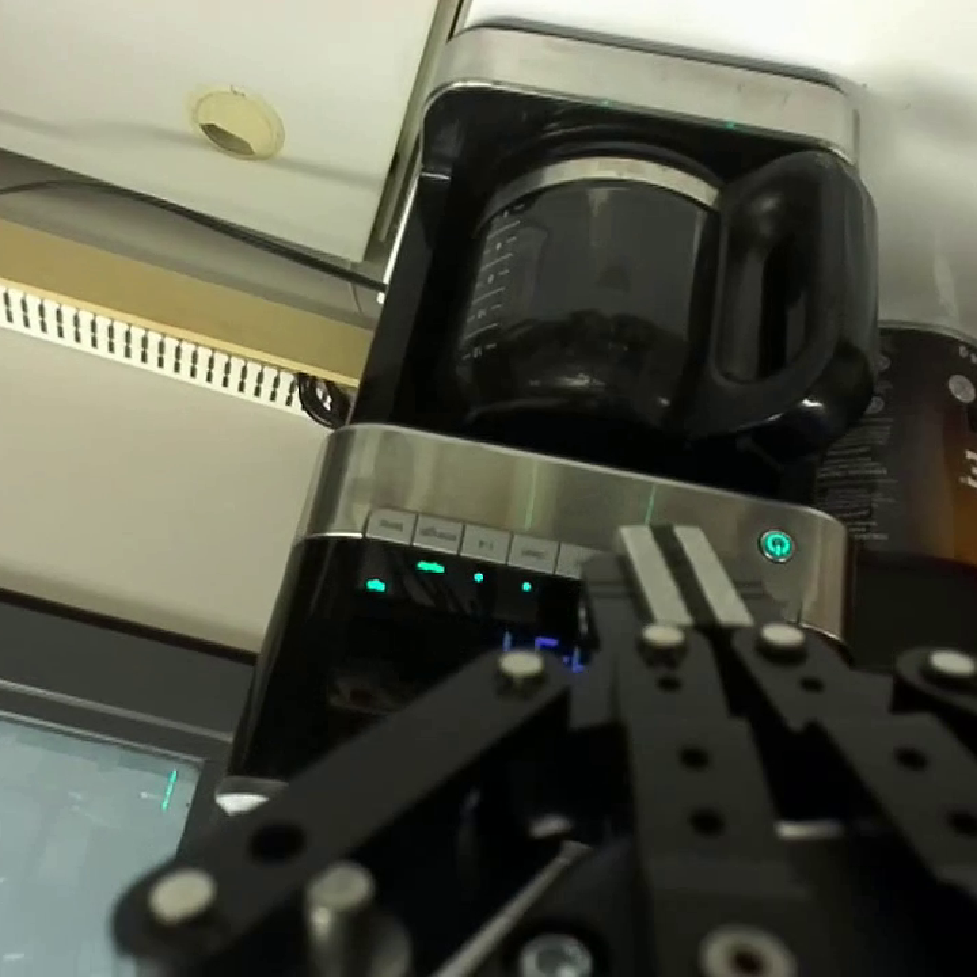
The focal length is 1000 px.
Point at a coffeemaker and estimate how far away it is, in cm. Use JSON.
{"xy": [622, 357], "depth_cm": 38.5}
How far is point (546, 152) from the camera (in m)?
0.438
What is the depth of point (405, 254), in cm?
43.8
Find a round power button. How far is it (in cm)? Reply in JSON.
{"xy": [772, 544], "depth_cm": 33.2}
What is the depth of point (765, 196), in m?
0.407
